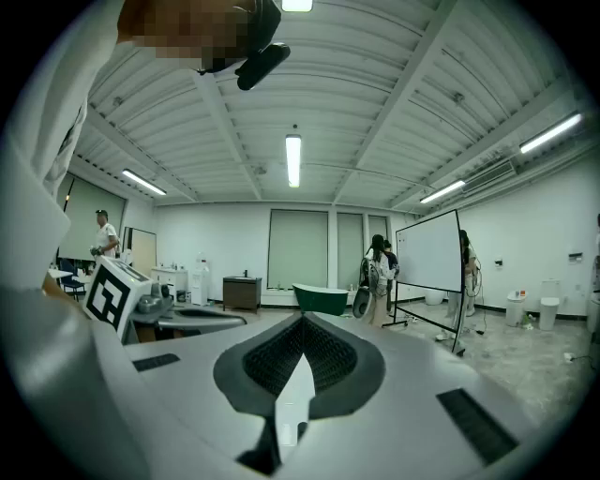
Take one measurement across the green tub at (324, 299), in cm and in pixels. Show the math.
True size ≈ 117.0 cm
Opposite edges: (296, 297), (346, 303)
Apparent size = √((346 − 296)² + (303 − 297)²) = 50 px
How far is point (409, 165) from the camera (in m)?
2.39
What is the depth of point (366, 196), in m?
3.88
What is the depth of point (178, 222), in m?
3.89
